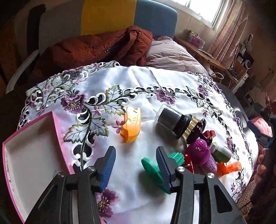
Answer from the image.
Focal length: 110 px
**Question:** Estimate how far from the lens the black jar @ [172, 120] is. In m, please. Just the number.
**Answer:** 0.189

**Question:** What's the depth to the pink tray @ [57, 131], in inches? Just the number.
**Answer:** 5.4

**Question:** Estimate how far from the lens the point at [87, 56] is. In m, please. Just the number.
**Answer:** 0.373

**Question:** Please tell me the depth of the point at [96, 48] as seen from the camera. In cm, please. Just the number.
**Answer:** 41.1

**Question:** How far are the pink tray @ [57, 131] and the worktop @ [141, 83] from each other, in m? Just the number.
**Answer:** 0.236

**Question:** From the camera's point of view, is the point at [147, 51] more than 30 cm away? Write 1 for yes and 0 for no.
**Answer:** 1

